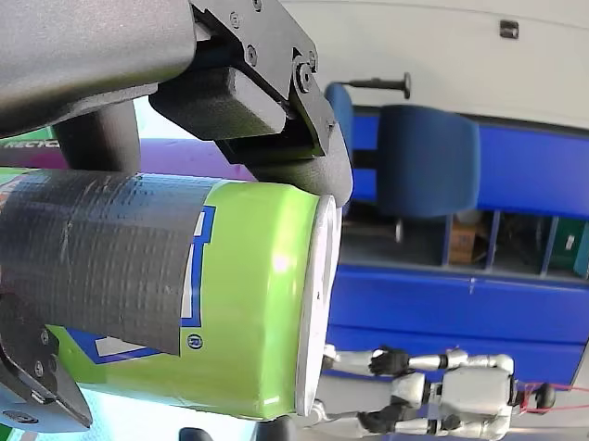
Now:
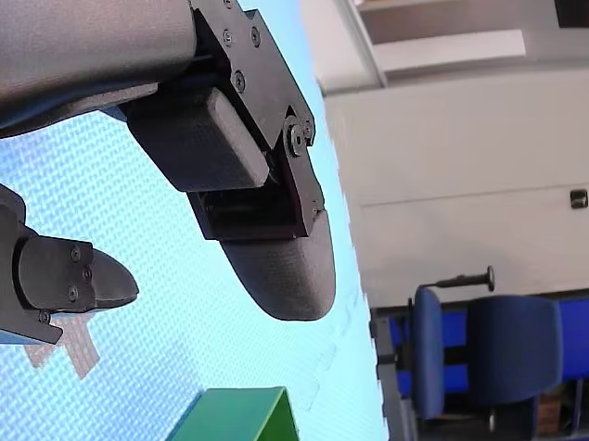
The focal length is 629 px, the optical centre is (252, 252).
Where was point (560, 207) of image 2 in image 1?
[488, 34]
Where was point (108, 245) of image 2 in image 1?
out of view
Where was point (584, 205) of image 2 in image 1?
[515, 36]
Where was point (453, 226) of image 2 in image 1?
[372, 32]
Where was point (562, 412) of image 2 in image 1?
[476, 243]
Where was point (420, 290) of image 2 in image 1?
[333, 87]
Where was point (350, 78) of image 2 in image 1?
out of view
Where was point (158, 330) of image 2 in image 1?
out of view
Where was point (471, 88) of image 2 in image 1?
out of view
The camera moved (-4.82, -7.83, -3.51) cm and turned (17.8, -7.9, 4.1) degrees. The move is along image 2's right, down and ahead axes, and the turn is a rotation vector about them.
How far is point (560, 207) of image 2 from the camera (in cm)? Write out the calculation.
Same point in image 1: (488, 34)
Lens distortion: too large to triangulate
Estimated depth ≈ 214.9 cm
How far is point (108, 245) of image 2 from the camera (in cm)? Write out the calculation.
Same point in image 1: out of view, so can't triangulate
Estimated depth ≈ 25.9 cm
